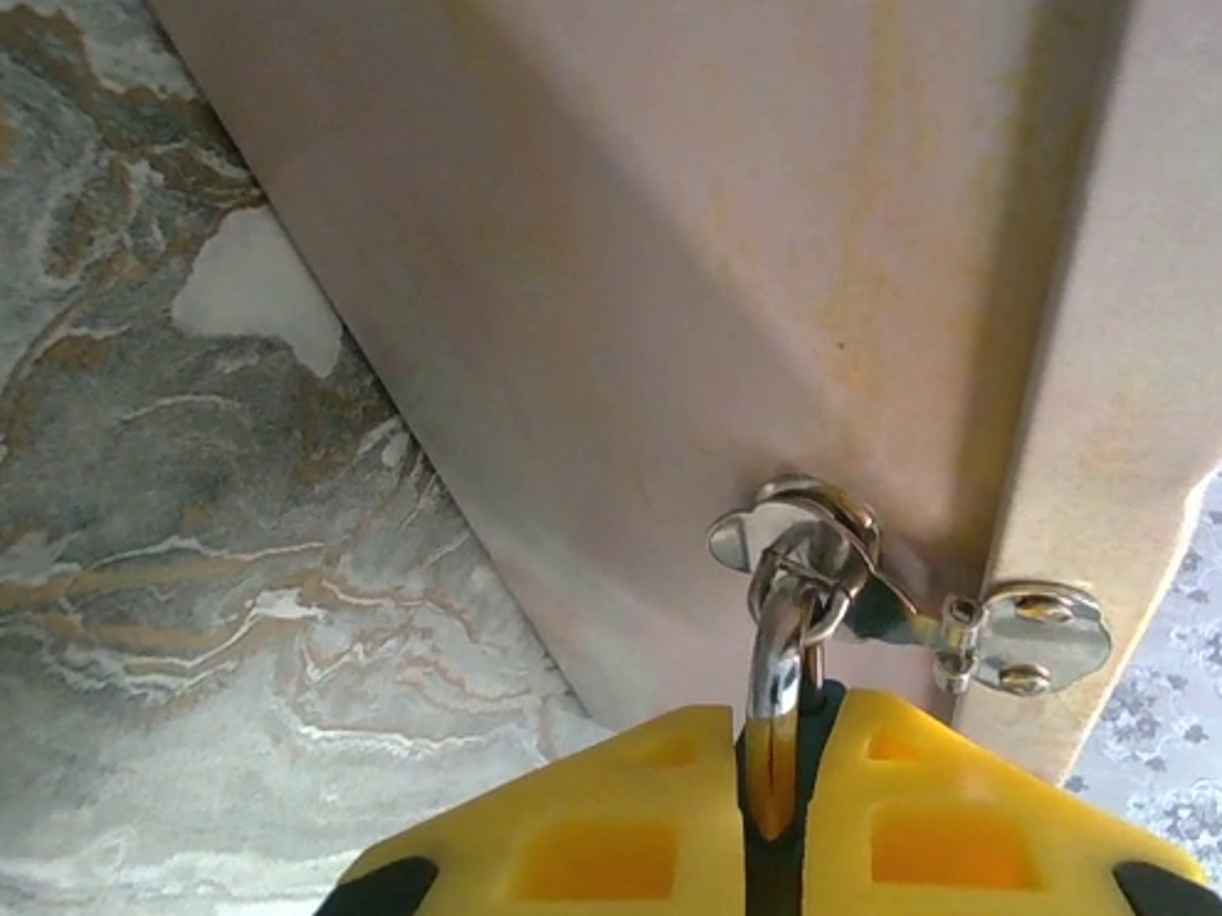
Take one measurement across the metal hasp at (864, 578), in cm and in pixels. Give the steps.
True size ≈ 3.6 cm
Edges: (717, 523), (1100, 667)
Size in pixels = √((1100 − 717)² + (667 − 523)²) = 409 px
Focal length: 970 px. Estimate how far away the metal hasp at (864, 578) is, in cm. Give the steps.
Distance from the camera = focal length × true size ÷ size in pixels = 970 × 3.6 ÷ 409 = 8.5 cm
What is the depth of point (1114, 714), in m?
0.66
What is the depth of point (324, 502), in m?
0.11
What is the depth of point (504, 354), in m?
0.09
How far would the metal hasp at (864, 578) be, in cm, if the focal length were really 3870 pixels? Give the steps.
Distance from the camera = focal length × true size ÷ size in pixels = 3870 × 3.6 ÷ 409 = 34.1 cm
